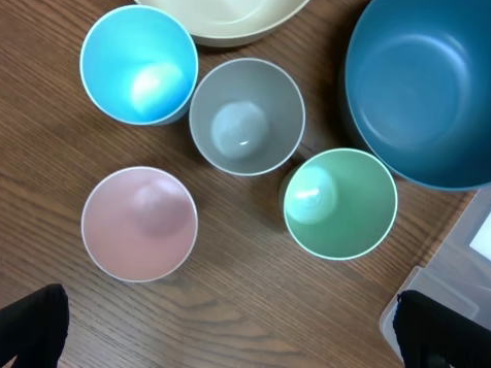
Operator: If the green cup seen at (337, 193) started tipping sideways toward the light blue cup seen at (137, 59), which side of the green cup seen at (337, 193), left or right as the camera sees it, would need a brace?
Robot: left
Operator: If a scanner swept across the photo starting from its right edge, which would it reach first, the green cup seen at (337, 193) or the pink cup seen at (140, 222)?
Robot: the green cup
